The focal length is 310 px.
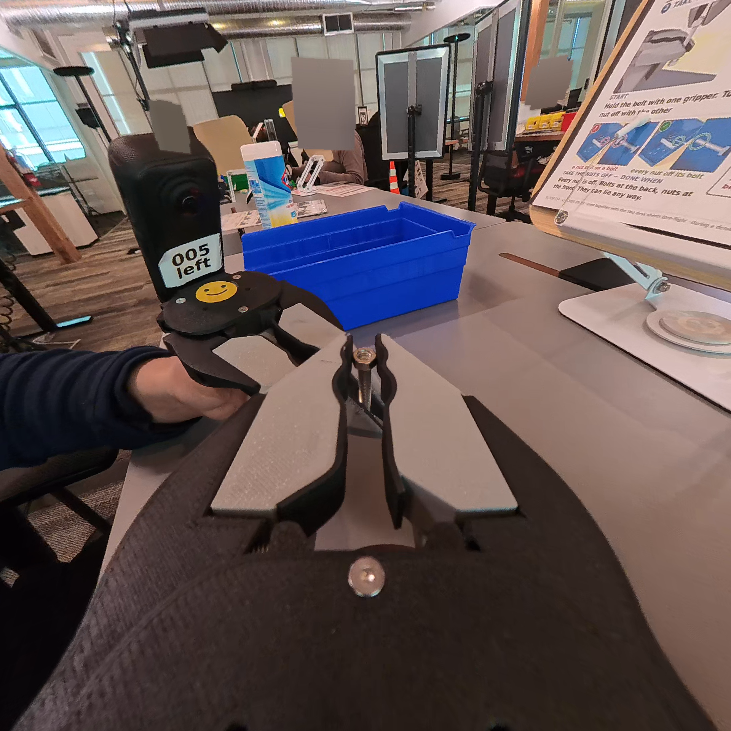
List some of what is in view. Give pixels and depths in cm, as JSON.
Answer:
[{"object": "hex nut", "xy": [362, 357], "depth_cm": 13.4}, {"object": "bolt", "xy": [364, 385], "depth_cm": 14.2}, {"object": "blue bin", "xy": [356, 276], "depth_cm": 36.4}, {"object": "wipes canister", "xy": [268, 189], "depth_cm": 66.8}]

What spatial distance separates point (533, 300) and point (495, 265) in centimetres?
13.5

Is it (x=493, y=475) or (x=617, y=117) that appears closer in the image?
(x=493, y=475)

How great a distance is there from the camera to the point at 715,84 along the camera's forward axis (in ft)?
0.752

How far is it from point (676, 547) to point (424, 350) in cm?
24.6

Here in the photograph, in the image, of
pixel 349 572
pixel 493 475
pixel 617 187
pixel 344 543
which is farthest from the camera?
pixel 617 187

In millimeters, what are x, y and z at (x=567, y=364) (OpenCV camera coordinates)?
(205, -1, 311)

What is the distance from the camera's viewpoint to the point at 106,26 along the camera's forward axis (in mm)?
4786

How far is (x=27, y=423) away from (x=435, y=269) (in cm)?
44.8

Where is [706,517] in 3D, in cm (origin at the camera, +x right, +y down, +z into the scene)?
(21.0, 9.4, 18.9)

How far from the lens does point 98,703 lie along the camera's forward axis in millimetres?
38

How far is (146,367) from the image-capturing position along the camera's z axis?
27.8 centimetres

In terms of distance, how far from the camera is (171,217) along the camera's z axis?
161 millimetres

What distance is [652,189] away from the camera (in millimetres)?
250

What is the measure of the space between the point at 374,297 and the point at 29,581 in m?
0.503

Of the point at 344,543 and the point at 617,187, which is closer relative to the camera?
the point at 344,543

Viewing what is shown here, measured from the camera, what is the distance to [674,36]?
0.255m

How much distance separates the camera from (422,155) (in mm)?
1215
